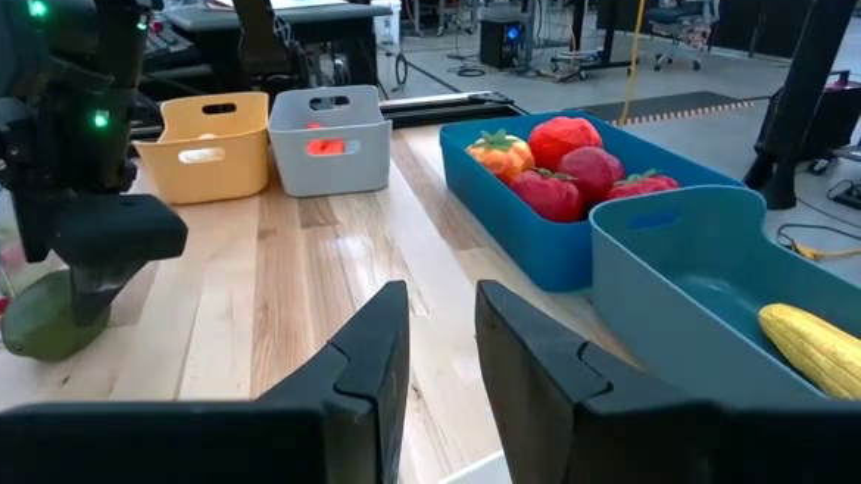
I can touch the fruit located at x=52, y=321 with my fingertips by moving 24.0 centimeters left, 11.4 centimeters down and 17.4 centimeters forward.
